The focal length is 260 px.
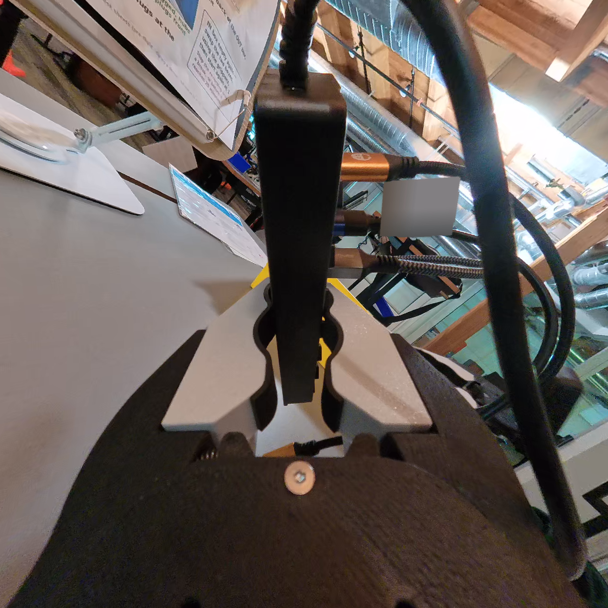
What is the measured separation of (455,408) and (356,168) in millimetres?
80

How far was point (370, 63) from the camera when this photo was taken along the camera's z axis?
150.35 inches

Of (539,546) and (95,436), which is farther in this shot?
(95,436)

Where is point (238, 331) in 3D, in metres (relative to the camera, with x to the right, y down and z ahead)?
(-0.024, 0.010, 0.093)

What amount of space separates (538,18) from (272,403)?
13.009 ft

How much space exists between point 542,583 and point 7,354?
21.4cm

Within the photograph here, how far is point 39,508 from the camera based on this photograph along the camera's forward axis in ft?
0.344

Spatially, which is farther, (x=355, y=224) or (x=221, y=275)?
(x=221, y=275)

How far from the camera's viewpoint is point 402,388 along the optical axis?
0.238 feet

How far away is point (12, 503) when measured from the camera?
0.331 feet

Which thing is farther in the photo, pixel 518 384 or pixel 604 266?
pixel 604 266

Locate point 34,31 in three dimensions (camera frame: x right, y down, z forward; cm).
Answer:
(-340.5, -344.9, 322.5)

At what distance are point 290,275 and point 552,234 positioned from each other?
4.690m

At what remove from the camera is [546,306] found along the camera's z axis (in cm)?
18.7

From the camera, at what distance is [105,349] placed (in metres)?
0.174

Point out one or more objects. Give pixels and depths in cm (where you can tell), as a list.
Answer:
- braided cable [355,260]
- dark plug [352,222]: 10.1 cm
- printed sheet [210,213]
- black USB hub [297,197]: 6.9 cm
- orange plug [365,167]: 8.8 cm

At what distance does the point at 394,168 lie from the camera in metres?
0.091

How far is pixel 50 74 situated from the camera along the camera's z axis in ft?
8.505
